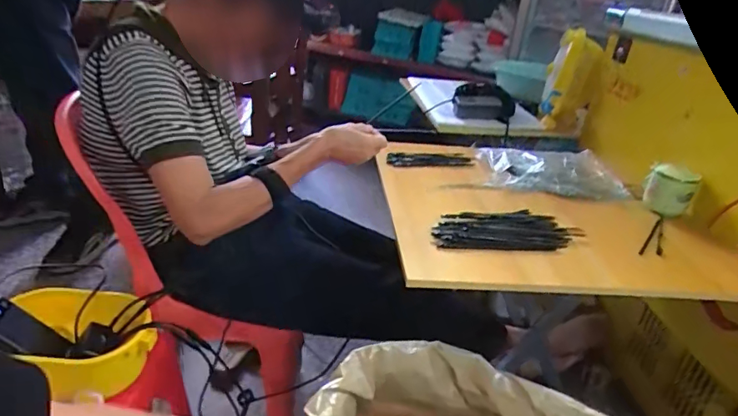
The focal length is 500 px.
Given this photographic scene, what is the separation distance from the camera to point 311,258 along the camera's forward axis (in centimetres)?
120.7

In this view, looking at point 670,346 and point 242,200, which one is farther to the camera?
point 670,346

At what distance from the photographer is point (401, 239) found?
0.850m

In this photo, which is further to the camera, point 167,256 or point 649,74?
point 649,74

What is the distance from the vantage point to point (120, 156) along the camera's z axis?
0.982 metres

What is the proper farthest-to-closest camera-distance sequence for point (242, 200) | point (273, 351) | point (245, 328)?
point (273, 351), point (245, 328), point (242, 200)

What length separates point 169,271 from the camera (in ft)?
3.690

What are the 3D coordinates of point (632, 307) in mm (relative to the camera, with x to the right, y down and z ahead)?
(684, 259, 1306)

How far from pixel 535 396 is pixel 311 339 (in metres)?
1.020

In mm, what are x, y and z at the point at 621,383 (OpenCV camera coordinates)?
(690, 478, 1374)

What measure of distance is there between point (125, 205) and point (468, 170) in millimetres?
802

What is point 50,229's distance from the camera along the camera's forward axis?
98.63 inches

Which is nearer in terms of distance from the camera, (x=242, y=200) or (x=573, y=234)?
(x=242, y=200)

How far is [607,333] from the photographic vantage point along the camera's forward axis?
135.3cm

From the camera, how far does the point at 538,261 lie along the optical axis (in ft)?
2.736

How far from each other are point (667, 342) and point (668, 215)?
42.9 centimetres

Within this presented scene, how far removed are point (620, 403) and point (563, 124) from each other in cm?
90.4

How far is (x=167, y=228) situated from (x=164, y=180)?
0.458 ft

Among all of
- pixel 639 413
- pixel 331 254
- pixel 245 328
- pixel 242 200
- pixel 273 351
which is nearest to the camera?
pixel 242 200

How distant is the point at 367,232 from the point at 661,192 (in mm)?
751

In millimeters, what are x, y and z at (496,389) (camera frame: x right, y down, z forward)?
(185, 263, 730)

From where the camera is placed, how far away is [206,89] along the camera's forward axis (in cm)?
120.7

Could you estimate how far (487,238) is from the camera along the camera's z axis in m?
0.878
